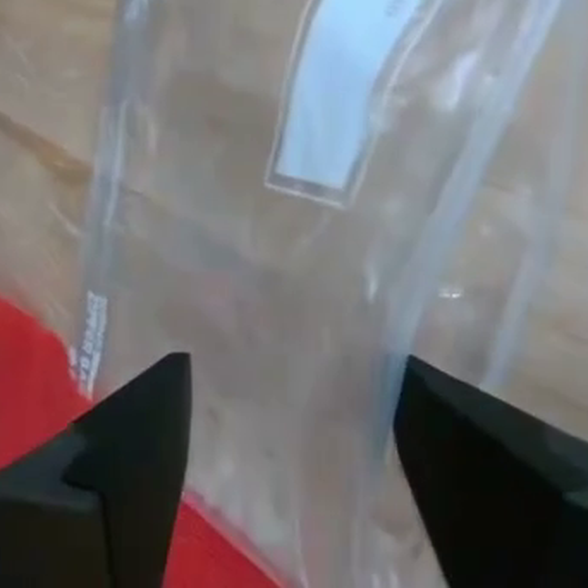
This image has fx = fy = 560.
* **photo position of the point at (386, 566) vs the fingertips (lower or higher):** Lower
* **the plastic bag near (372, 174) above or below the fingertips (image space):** Above
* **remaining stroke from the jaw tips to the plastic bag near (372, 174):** 0.045 m
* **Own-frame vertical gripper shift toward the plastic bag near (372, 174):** Up
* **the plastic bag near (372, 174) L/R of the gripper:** Right
